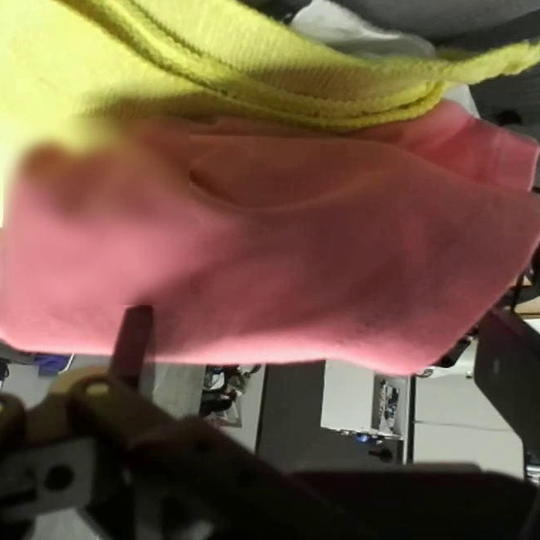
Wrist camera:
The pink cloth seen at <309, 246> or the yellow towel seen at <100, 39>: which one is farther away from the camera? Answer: The yellow towel
